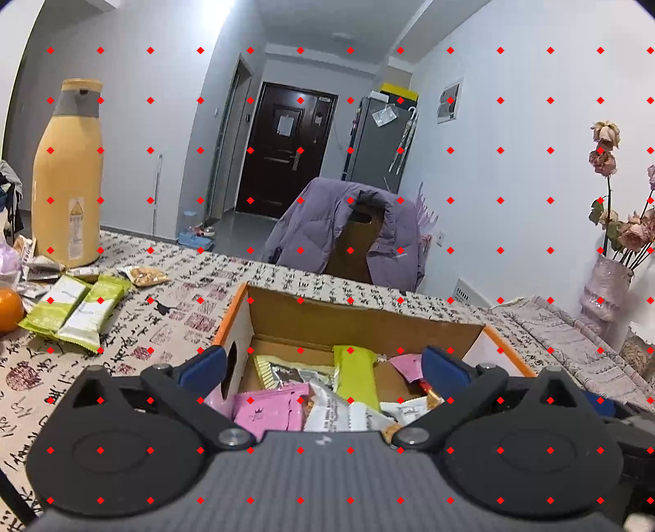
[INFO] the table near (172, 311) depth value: 0.371 m.
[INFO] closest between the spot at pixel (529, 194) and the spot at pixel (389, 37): The spot at pixel (529, 194).
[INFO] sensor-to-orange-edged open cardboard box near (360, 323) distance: 0.367 m.
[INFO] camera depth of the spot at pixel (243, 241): 3.266 m.
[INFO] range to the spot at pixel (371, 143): 2.826 m.
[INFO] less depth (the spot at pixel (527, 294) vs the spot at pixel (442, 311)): The spot at pixel (442, 311).
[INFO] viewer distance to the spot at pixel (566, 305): 0.800 m.
